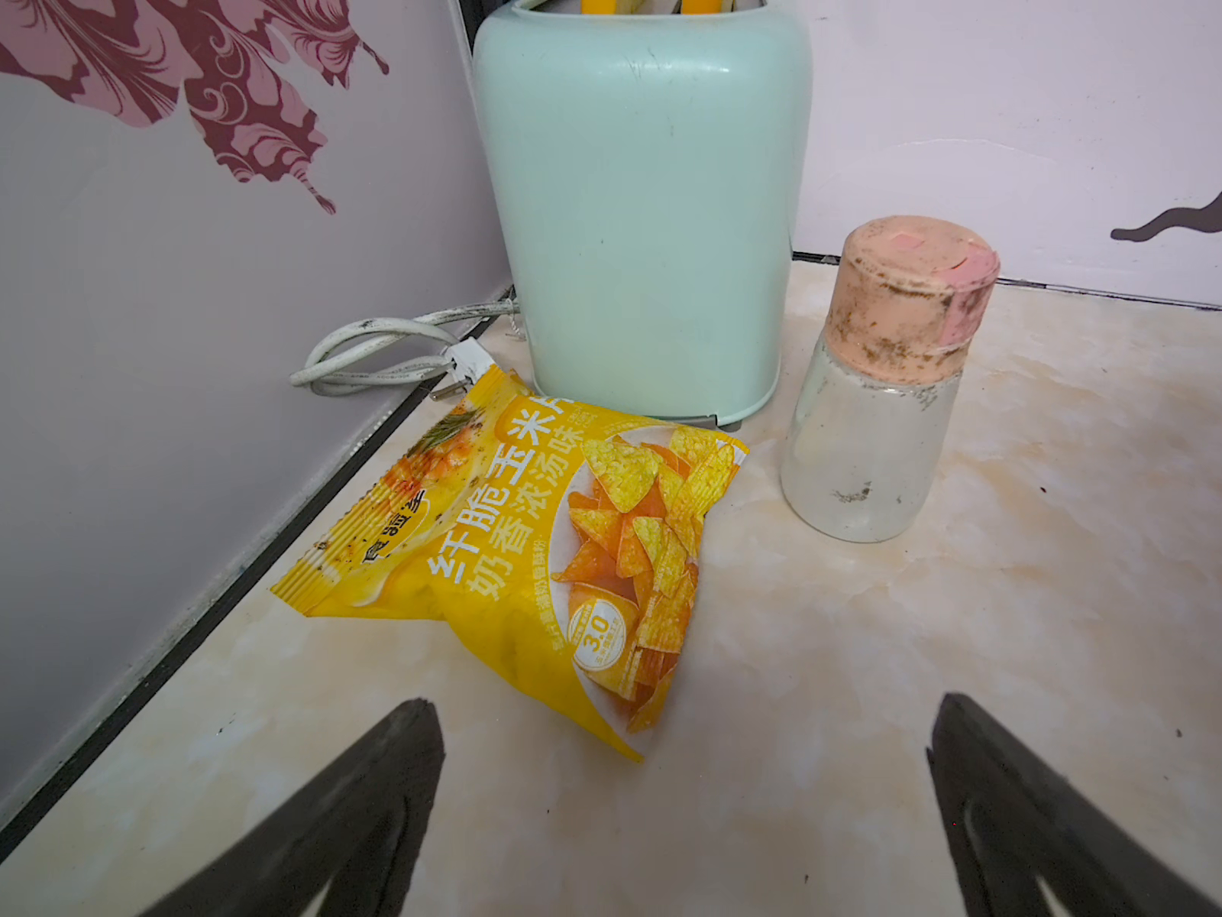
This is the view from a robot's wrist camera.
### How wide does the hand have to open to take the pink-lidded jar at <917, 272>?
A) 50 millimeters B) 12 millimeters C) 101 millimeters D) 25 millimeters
A

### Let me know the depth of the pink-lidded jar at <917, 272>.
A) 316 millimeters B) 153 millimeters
B

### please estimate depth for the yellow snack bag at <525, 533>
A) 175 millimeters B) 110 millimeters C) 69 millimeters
A

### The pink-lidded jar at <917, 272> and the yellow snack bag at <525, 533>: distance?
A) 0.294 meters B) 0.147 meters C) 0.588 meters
B

